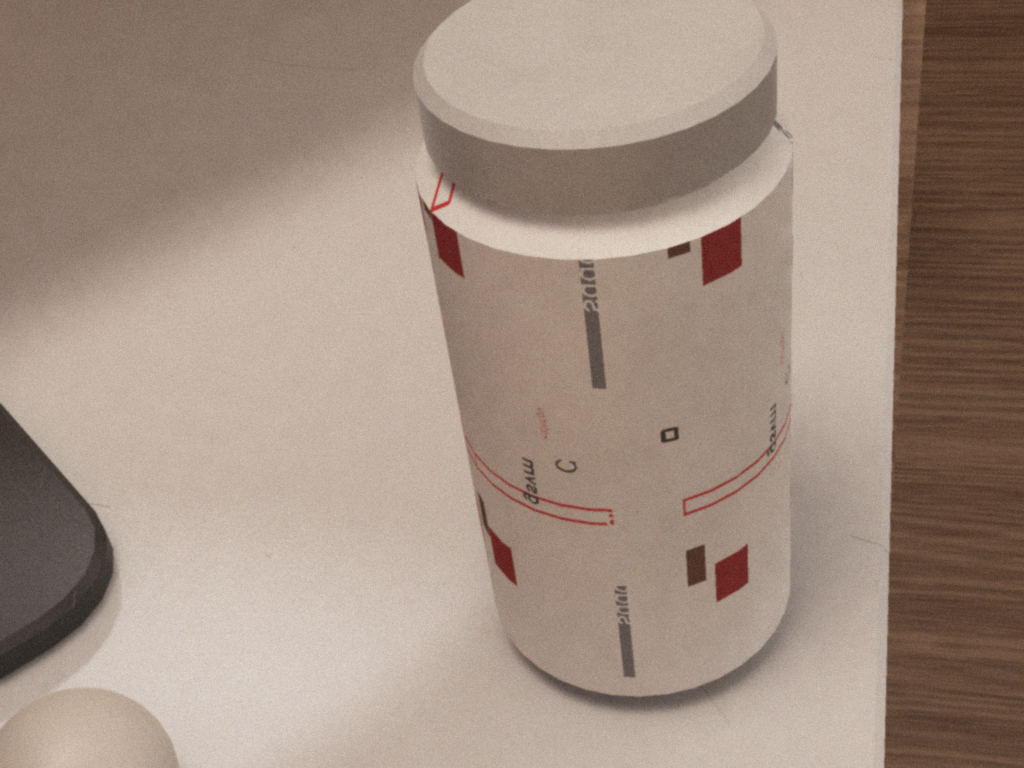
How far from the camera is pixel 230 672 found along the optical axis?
1.050 ft

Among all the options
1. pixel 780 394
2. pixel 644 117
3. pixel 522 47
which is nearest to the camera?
pixel 644 117

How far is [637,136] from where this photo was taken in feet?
0.71

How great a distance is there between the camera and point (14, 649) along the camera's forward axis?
32.2cm

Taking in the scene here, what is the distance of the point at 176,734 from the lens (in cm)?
30.9

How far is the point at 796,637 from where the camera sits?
0.31 meters

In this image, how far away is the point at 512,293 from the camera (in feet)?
0.77

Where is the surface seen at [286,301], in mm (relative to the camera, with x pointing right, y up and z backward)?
(-64, 23, -421)

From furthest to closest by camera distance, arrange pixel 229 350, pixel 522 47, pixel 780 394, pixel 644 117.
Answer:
pixel 229 350 → pixel 780 394 → pixel 522 47 → pixel 644 117

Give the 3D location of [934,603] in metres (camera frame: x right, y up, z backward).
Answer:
(0.377, -0.196, -1.322)

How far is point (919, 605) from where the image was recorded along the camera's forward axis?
4.338ft

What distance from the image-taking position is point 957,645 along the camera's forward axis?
128.4 cm

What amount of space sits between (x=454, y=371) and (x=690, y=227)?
2.38 inches

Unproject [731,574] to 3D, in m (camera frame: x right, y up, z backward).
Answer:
(0.041, -0.036, -0.279)

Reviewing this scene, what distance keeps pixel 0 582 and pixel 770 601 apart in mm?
172

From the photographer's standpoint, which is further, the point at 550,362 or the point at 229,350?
the point at 229,350

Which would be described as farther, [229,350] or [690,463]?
[229,350]

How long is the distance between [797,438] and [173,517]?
0.15 meters

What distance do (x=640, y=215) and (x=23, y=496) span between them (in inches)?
7.72

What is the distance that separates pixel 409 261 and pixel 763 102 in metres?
0.21

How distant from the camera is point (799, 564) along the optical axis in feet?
1.06

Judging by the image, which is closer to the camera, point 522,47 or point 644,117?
point 644,117

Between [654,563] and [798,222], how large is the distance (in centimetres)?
17.9
